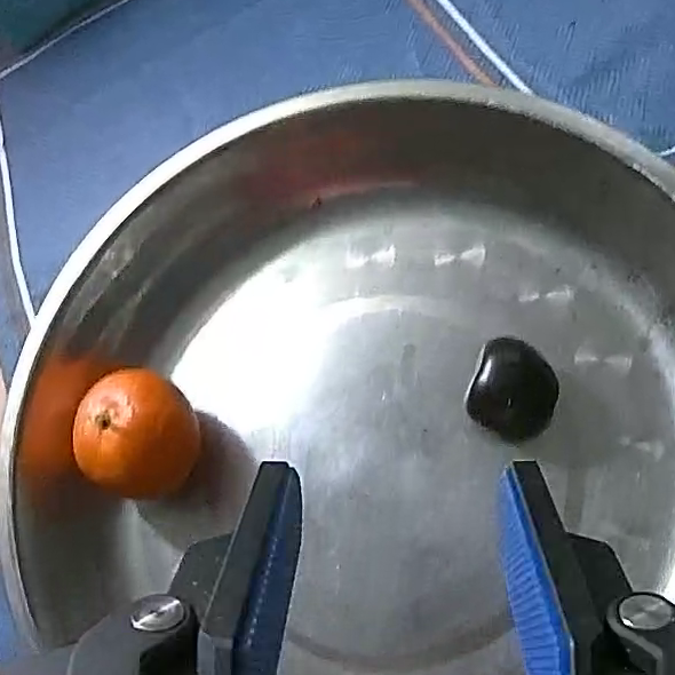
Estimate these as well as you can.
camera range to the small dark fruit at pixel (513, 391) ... 18 cm
